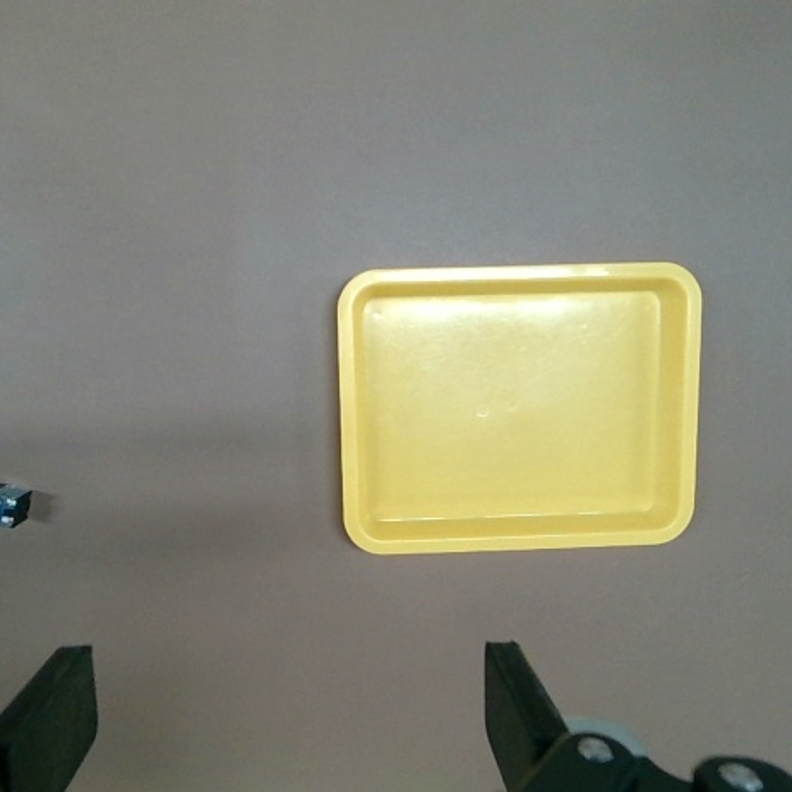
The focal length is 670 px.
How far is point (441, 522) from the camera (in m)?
0.646
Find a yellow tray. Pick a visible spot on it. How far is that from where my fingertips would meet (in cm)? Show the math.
Where the fingertips would meet: at (291, 655), depth: about 16.4 cm
Yellow tray: at (520, 407), depth: about 63.7 cm
Ahead = object depth - fingertip depth = 63.7 - 16.4 = 47.3 cm
Right of the fingertips: about 18.9 cm
Down from the fingertips: about -6.6 cm
Distance = sqrt(ahead^2 + right^2 + down^2) = sqrt(47.3^2 + 18.9^2 + (-6.6)^2) = 51.4 cm
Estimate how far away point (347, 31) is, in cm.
59.0
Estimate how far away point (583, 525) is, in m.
0.637
